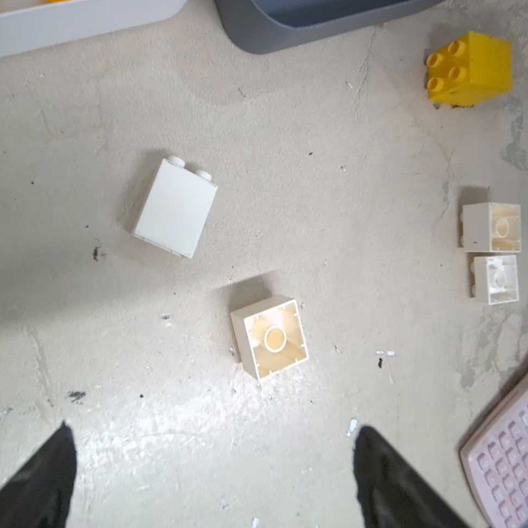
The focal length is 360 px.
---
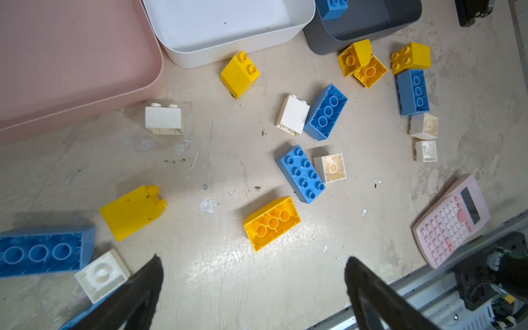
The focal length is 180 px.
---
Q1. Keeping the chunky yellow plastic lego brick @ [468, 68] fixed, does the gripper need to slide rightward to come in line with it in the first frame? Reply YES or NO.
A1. YES.

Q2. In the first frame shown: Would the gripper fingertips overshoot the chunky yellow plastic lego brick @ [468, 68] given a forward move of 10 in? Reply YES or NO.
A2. YES.

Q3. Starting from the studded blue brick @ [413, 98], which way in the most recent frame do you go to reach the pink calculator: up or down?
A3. Down.

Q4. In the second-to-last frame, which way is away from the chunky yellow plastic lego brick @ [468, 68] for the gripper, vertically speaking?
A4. Down.

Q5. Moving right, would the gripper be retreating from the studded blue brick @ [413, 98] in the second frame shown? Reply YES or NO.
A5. NO.

